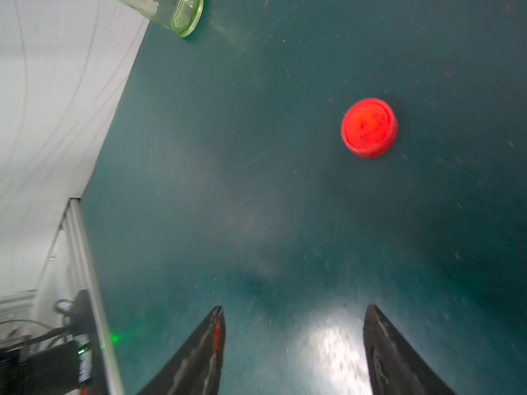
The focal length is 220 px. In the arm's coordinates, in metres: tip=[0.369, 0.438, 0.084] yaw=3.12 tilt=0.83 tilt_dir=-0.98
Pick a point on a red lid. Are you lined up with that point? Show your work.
Red lid: pixel (370, 122)
Going straight down, the gripper lands at: (343, 289)
Error right in the image ~ 0.028 m
Error up in the image ~ 0.099 m
Image right, in the arm's axes = (cos(yaw), sin(yaw)) = (cos(3.12), sin(3.12)) = (-1.000, 0.022)
Image up, in the arm's axes = (-sin(yaw), cos(yaw)) = (-0.022, -1.000)
Move = error right * image right + error up * image up = 0.028 * (-1.000, 0.022) + 0.099 * (-0.022, -1.000) = (-0.030, -0.098) m
Goal = tip + move = (0.369, 0.438) + (-0.030, -0.098) = (0.339, 0.340) m
Length of the move = sqrt((-0.030)**2 + (-0.098)**2) = 0.102 m
Lined up (within 0.02 m)? 0.102 >= 0.02, so no
